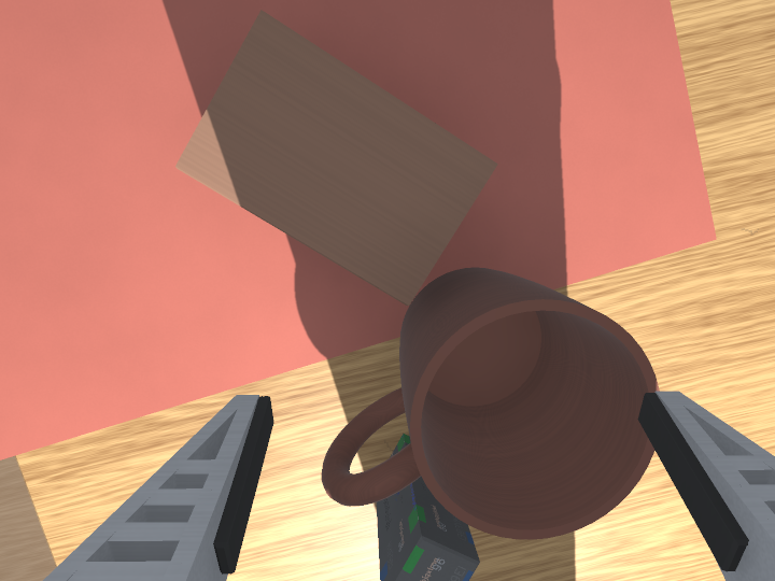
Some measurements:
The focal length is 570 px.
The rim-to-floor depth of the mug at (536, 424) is 88 mm.
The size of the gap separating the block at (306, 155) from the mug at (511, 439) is 8 mm.
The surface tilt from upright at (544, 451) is 2 deg.
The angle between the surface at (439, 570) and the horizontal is 0 deg.
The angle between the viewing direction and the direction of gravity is 10 deg.
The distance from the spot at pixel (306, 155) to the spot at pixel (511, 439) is 130 mm.
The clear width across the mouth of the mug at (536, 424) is 65 mm.
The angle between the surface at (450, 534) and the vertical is 0 deg.
